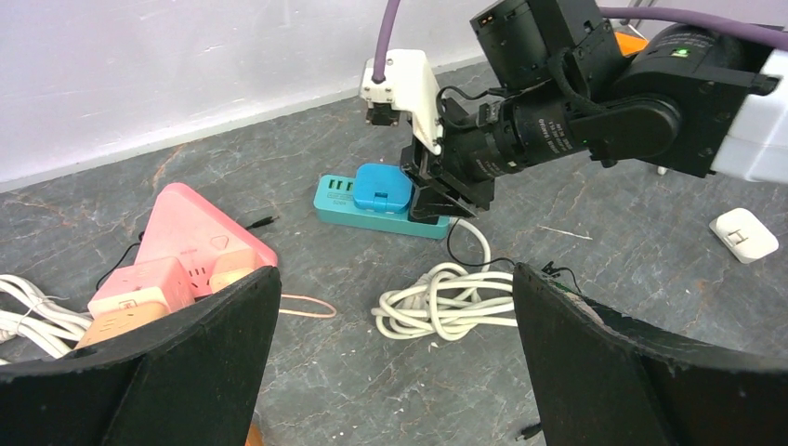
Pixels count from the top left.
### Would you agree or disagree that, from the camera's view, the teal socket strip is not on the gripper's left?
Disagree

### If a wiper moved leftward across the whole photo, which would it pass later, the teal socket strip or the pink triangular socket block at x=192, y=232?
The pink triangular socket block

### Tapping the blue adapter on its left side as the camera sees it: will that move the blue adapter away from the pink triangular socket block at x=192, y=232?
Yes

